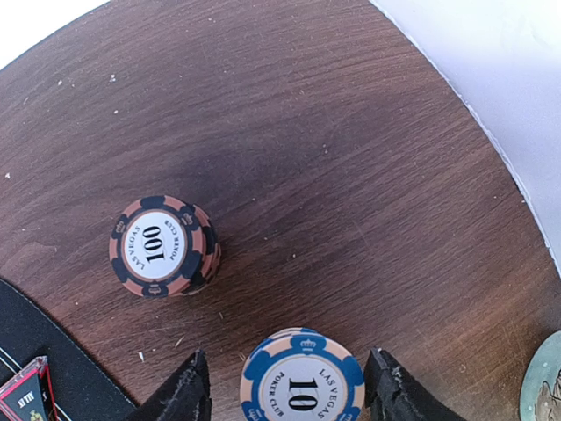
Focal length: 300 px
Q1. Range to the point at (373, 14)? Answer in a sentence.
A1. It's roughly 19.9 cm from the lens.

Q2. I need to know if the point at (499, 169) is closer than 30 cm to the camera.
A2. Yes.

Q3. Looking at this photo, what's the depth of the point at (131, 76)? Answer in a sentence.
A3. The depth is 18.1 cm.

Q4. Estimate depth: the point at (515, 263). Answer in a sentence.
A4. The camera is 14.0 cm from the point at (515, 263).

Q5. distance camera the point at (250, 274)
Tell me briefly.
A5. 14.2 cm, roughly.

Q6. Which has the lower depth value, the point at (332, 51) or the point at (221, 331)? Tell me briefly.
A6. Going with the point at (221, 331).

